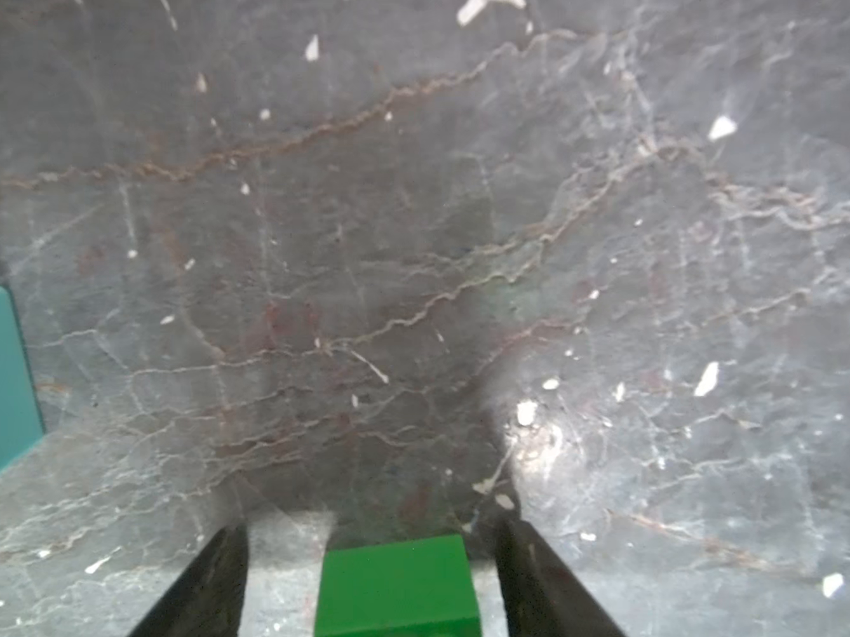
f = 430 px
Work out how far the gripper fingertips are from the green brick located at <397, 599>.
Close to 0.014 m.
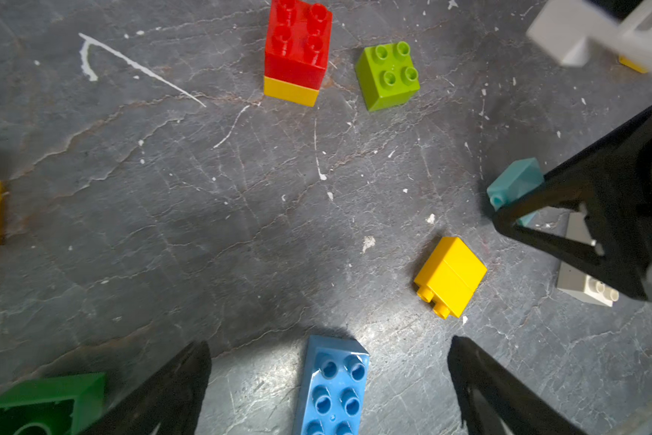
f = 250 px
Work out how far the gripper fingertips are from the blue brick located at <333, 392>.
Close to 0.052 m.
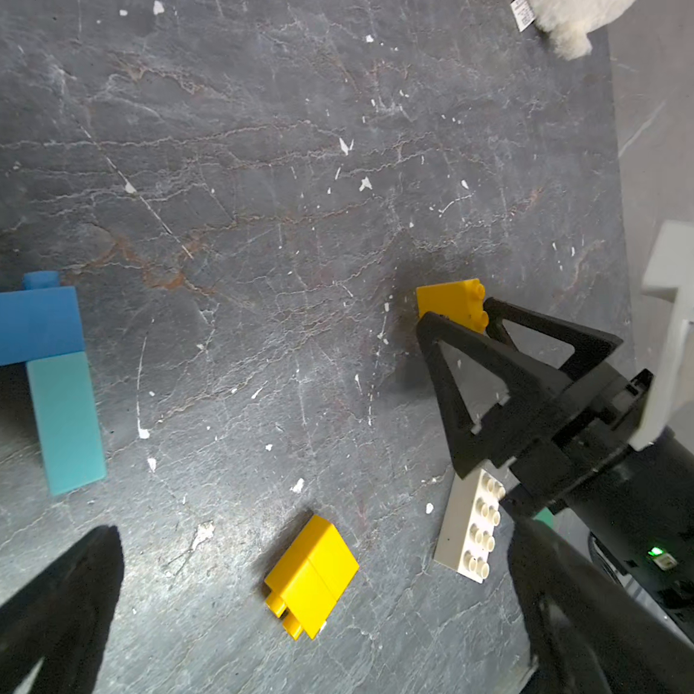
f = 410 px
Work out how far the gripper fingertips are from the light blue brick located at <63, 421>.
Close to 0.084 m.
